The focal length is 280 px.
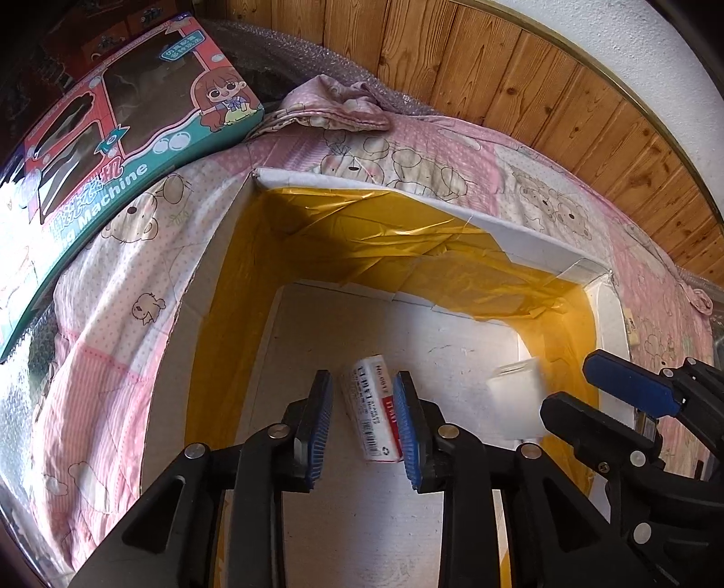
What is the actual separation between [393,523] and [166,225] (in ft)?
1.059

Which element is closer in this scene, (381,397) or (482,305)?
(381,397)

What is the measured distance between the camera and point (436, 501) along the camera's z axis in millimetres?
174

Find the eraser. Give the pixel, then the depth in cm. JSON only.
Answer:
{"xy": [373, 407], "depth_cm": 18.0}

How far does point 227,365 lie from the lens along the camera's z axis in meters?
0.141

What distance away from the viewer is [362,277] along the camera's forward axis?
199 mm

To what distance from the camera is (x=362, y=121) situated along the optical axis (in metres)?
0.293

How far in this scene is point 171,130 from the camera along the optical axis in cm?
19.6

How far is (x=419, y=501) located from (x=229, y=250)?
21.3 centimetres

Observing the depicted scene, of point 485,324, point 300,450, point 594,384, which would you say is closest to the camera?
point 300,450

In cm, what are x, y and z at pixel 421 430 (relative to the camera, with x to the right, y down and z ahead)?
(1.9, 4.0, 8.1)

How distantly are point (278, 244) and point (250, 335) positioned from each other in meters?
0.062

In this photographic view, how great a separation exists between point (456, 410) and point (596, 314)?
0.131 metres

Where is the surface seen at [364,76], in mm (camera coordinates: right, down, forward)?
(4, -346, 312)

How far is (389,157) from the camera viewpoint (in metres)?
0.307

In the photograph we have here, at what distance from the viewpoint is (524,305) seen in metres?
0.193

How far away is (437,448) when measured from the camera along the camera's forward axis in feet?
0.246

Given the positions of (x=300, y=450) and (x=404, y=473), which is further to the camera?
(x=404, y=473)
